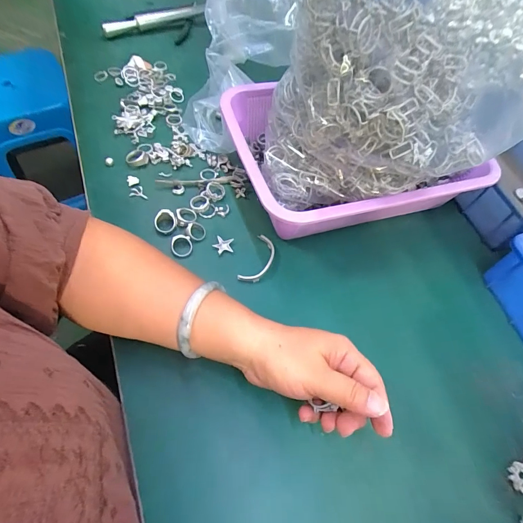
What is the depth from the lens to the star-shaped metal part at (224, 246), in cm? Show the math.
Edge pixels: (212, 246), (231, 245)
Real size parallel to the image plane ≈ 2.2 cm
Size in the image = √((231 − 212)² + (246 − 245)²) = 19 px
Focal length ≈ 340 px
Distance from the camera = focal length × real size ÷ size in the image = 340 × 2.2 ÷ 19 = 39.4 cm
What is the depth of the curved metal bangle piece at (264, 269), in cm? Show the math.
Edge pixels: (268, 238), (245, 282)
Real size parallel to the image plane ≈ 5.7 cm
Size in the image = √((268 − 245)² + (282 − 238)²) = 50 px
Distance from the camera = focal length × real size ÷ size in the image = 340 × 5.7 ÷ 50 = 38.8 cm
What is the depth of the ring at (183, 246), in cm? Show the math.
Edge pixels: (181, 234), (181, 258)
Real size parallel to the image plane ≈ 2.7 cm
Size in the image = 258 − 234 = 24 px
Distance from the camera = focal length × real size ÷ size in the image = 340 × 2.7 ÷ 24 = 38.3 cm
